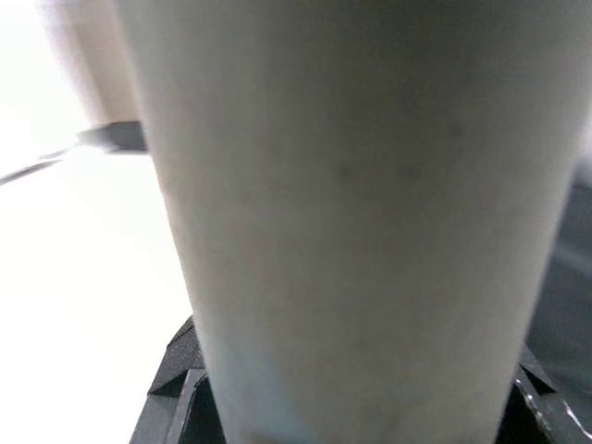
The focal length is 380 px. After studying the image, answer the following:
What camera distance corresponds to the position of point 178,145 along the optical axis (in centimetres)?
4.9

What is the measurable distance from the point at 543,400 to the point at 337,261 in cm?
4.5

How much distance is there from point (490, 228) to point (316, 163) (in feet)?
0.079

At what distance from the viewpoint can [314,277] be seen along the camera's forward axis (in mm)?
49

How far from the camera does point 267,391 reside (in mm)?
59

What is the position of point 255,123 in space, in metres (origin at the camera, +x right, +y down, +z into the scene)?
(-0.005, -0.011, 0.044)

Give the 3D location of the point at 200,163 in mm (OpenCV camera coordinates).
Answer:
(-13, -7, 48)

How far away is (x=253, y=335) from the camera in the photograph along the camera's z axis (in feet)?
0.182

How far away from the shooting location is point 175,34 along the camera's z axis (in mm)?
43

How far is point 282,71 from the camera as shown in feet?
0.137

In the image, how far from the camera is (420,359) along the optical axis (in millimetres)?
54

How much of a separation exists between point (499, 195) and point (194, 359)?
0.056m

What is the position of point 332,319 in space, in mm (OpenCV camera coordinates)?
(5, 14, 51)

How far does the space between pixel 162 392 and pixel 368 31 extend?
0.063m

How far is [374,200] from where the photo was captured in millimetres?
45

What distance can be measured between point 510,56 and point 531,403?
54mm

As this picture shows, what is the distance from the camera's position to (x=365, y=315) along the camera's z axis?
1.97 inches

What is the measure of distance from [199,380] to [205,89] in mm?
47
